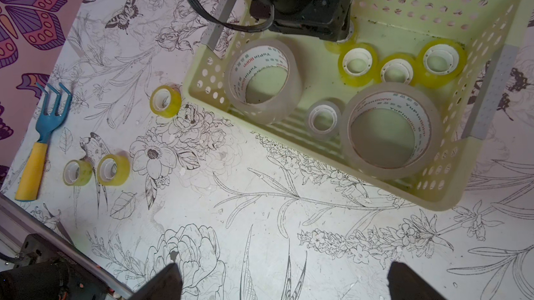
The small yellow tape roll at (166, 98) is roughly 52 millimetres across.
